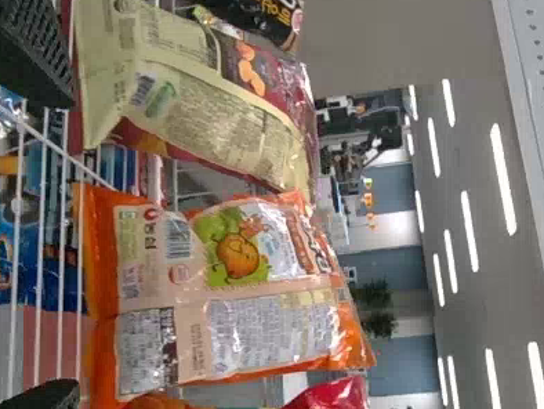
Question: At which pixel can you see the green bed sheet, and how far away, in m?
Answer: Not found.

Question: If you measured straight from pixel [543, 35] to the Gamjakkang located at [221, 293] with a ruler, what would you get?
Answer: Approximately 0.378 m.

